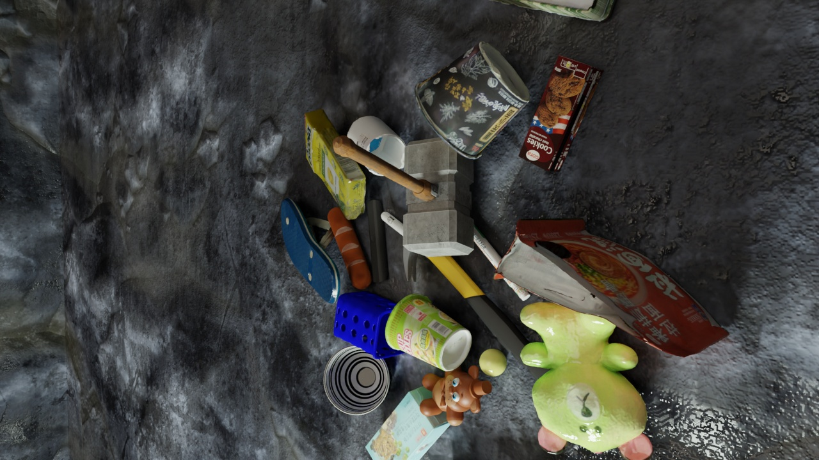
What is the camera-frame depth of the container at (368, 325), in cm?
101.7
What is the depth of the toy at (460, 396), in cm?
89.3
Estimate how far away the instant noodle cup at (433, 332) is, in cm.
91.0
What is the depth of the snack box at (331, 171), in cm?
106.6
